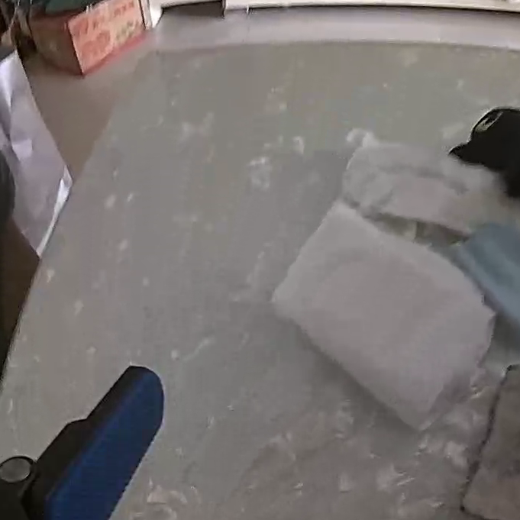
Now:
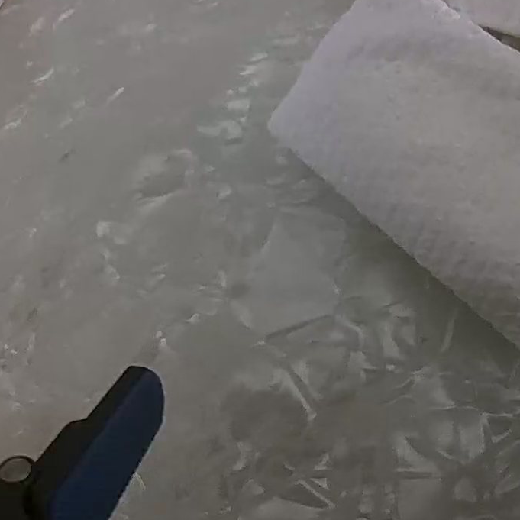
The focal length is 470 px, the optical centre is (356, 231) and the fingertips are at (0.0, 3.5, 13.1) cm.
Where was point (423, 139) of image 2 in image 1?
[357, 309]
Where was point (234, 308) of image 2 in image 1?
[252, 403]
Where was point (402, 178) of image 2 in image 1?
[345, 332]
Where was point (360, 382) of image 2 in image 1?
[321, 443]
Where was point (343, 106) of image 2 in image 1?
[313, 291]
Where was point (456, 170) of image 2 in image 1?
[375, 328]
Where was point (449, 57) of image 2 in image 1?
[375, 260]
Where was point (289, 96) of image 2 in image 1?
[284, 282]
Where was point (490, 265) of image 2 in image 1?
[392, 381]
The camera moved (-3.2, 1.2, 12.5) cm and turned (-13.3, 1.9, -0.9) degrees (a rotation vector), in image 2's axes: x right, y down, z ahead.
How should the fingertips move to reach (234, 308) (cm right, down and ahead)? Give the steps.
Same point in image 1: (252, 403)
Lens distortion: too large to triangulate
Depth by eye ≈ 15.1 cm
Right of the camera ≈ -4.1 cm
Down from the camera ≈ 2.5 cm
From the fingertips = (right, down, depth) - fingertips = (-4.1, 2.5, 15.1) - (0.0, 3.5, 13.1) = (-4.1, -1.0, 2.0) cm
Between the fingers? no
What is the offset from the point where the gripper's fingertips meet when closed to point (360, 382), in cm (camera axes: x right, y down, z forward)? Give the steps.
Same point in image 1: (321, 443)
Lens distortion: too large to triangulate
Depth by eye ≈ 14.4 cm
Right of the camera ≈ 0.1 cm
Down from the camera ≈ 4.8 cm
From the fingertips = (right, down, depth) - fingertips = (0.1, 4.8, 14.4) - (0.0, 3.5, 13.1) = (0.1, 1.3, 1.3) cm
Between the fingers? maybe
